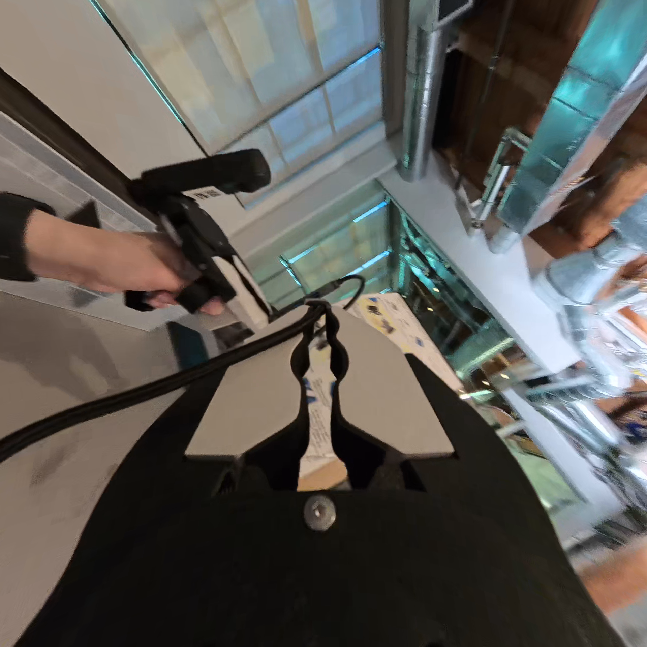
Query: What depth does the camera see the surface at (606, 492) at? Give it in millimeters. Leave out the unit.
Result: 3014
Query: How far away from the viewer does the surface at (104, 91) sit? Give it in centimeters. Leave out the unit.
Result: 201.9
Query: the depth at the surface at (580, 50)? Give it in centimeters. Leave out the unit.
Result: 133.5
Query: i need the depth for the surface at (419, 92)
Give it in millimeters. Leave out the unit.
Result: 2440
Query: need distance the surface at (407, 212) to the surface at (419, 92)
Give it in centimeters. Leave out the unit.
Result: 111.6
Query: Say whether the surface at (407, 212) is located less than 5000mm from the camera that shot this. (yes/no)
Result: yes
